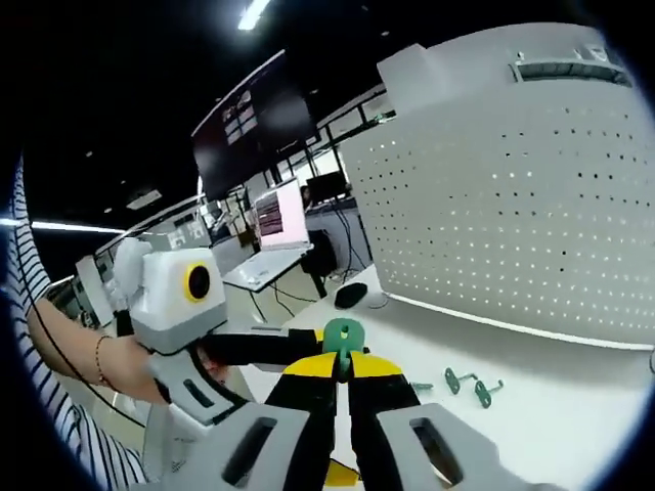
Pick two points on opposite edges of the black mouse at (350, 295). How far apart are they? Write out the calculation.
Real size ≈ 8.9 cm
Endpoints: (335, 301), (366, 289)
Size in pixels = √((366 - 335)² + (301 - 289)²) = 33 px
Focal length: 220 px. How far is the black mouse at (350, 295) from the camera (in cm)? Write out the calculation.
Distance = focal length × real size / size in pixels = 220 × 8.9 / 33 = 59.3 cm
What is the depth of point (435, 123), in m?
0.25
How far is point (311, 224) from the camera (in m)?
2.90
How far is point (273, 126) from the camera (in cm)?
54.6
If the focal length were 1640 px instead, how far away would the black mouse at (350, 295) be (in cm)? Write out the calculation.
Distance = focal length × real size / size in pixels = 1640 × 8.9 / 33 = 442.3 cm
